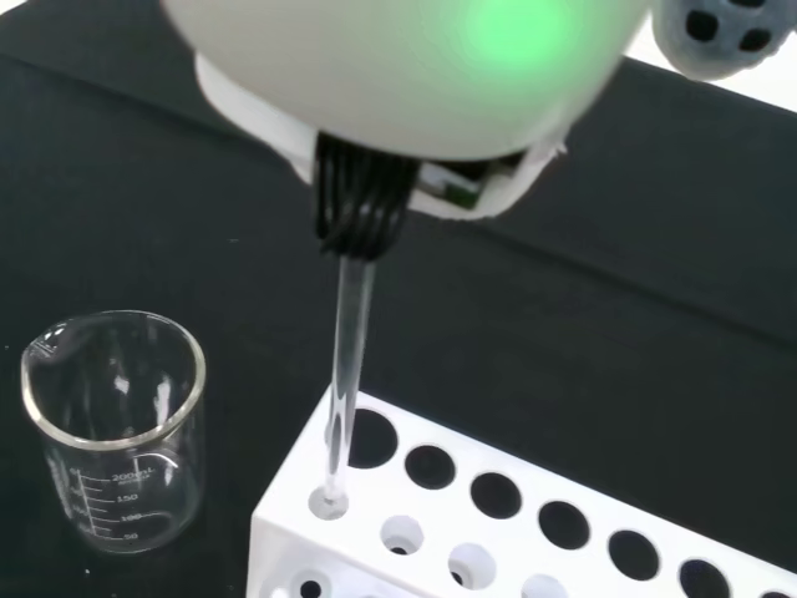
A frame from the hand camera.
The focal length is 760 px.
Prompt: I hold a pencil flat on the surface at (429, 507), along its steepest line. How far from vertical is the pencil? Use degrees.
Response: 88

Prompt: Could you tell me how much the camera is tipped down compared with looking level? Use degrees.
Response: 46

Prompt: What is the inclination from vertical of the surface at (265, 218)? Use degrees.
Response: 90

